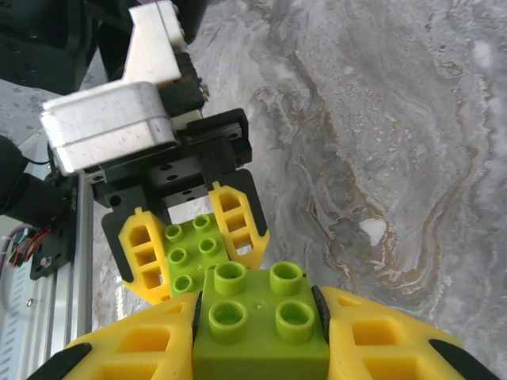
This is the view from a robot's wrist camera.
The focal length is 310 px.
The distance separating the small brick seen at (260,313) from the fingertips is 1.5 cm.
Seen from the wrist camera, the green toy block seen at (190,252) is offset from the fingertips by 3.4 cm to the left.
The fingertips would draw level with the green toy block seen at (190,252) after a forward move of 6.4 cm.
